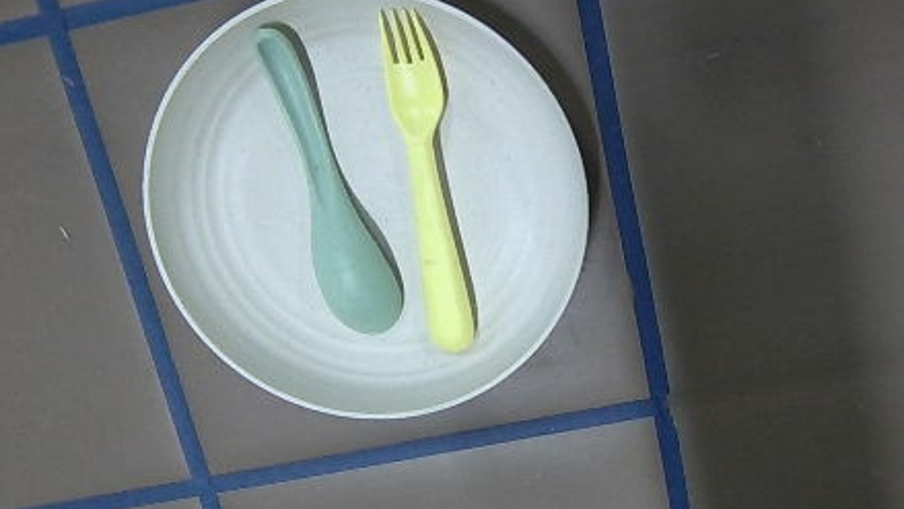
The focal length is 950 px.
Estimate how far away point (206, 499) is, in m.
0.494
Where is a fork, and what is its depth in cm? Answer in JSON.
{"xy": [416, 97], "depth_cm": 42.9}
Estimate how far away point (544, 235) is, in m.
0.450
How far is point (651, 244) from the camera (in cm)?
45.6
